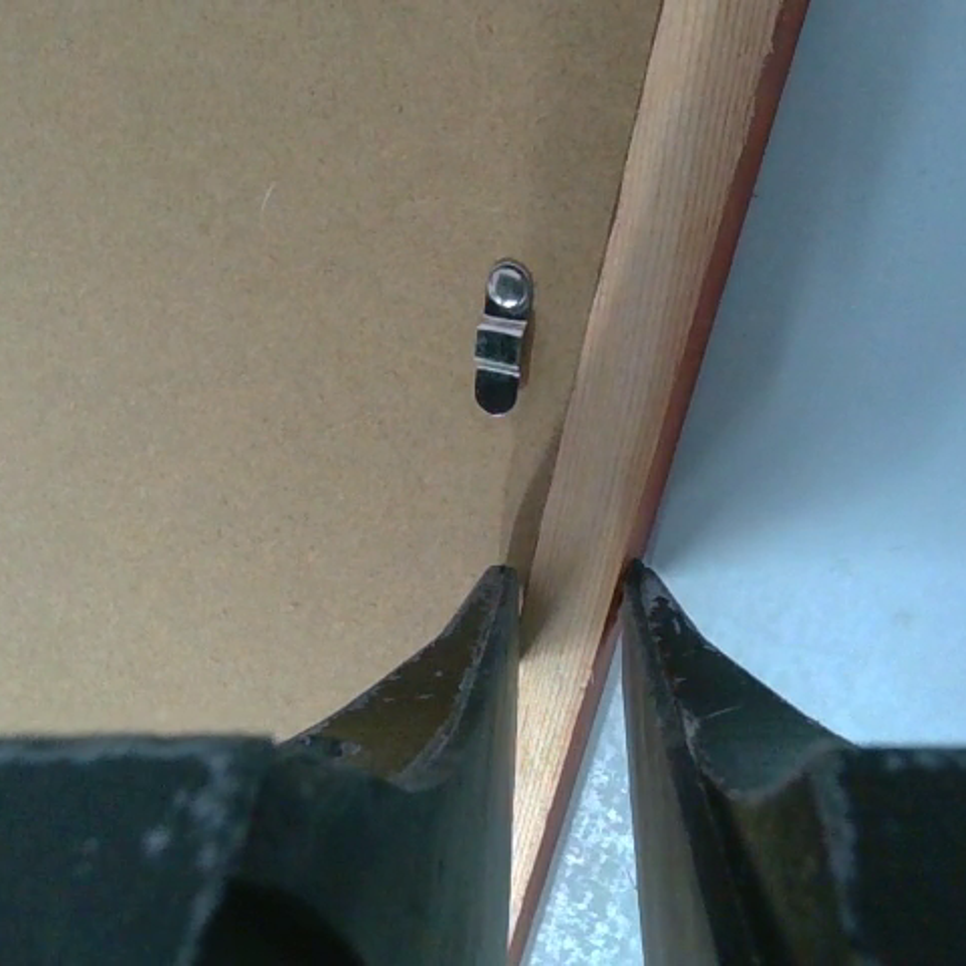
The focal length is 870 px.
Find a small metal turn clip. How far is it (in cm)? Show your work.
Position in the image: (502, 333)
Opposite edges: (491, 412), (512, 261)
Apparent size = sqrt((512 - 491)^2 + (412 - 261)^2) = 152 px
Actual size ≈ 2.5 cm
Depth = focal length * actual size / apparent size = 870 * 2.5 / 152 = 14.3 cm
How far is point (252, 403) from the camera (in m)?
0.16
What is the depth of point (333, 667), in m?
0.18
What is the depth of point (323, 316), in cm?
15.2
